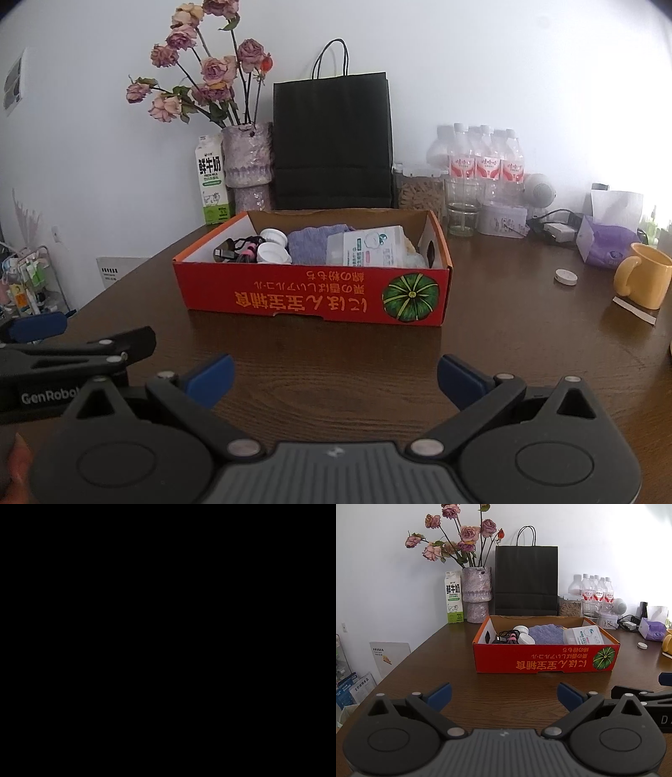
Operator: Along the viewing direction, how far away is the white wipes pack at (584, 635), in inches? A rough figure will do. Spell it out.
Robot: thirteen inches
Operator: Along the viewing direction, how far away is the shallow red cardboard box at (535, 659), in inches? A rough figure will do. Spell it out.
Robot: thirteen inches
Operator: Along the viewing direction, how far away is the dark wooden table at (440, 654), in inches? A rough figure will do. Spell it out.
Robot: eighteen inches
Operator: Along the viewing direction, how far away is the folded purple cloth at (548, 634), in inches? A rough figure will do. Spell it out.
Robot: seventeen inches
Operator: Along the viewing direction, how far away is the spot at pixel (559, 753), in inches? A rough figure will do. Spell it out.
Robot: two inches
